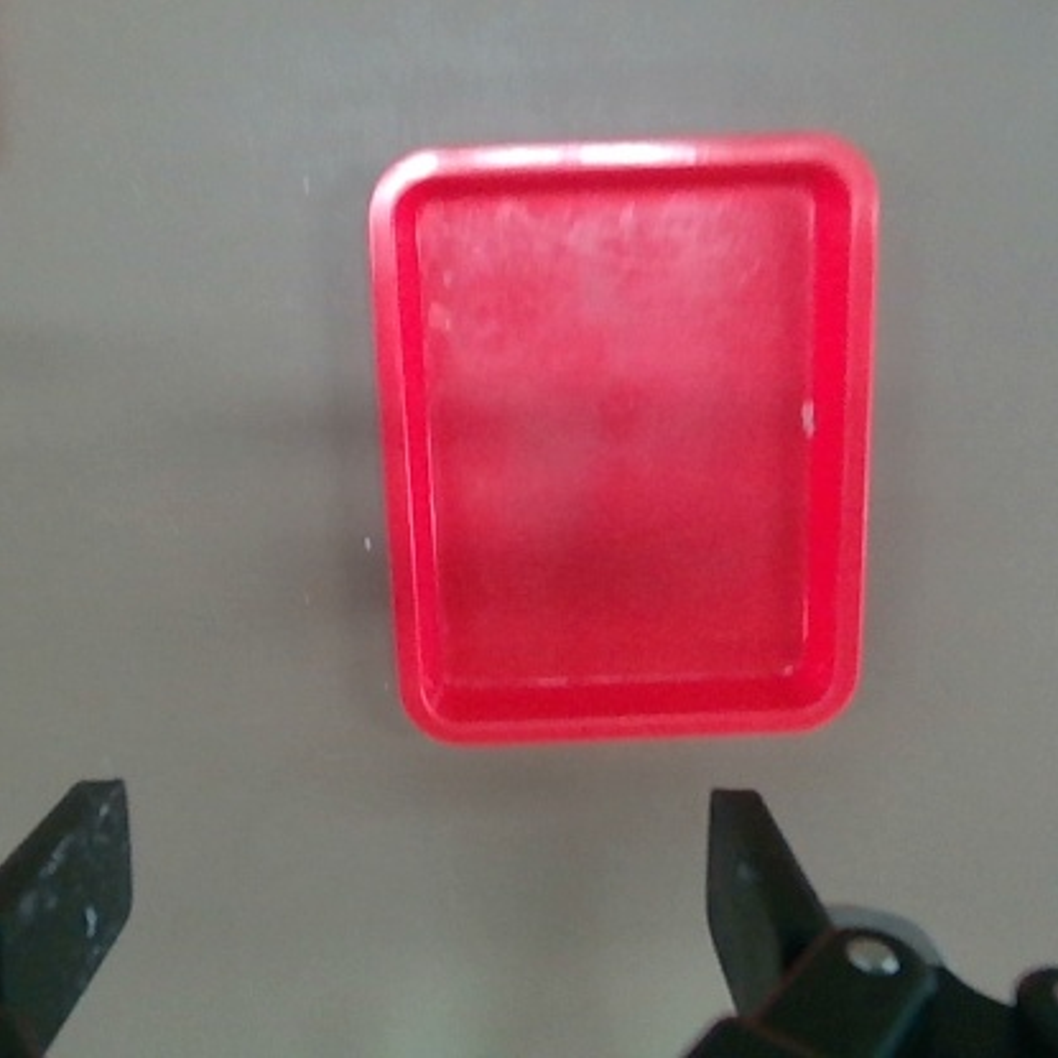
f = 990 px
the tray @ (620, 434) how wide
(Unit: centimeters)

My estimate is 26.3 centimeters.

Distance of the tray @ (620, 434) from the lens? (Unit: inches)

22.1 inches, roughly.

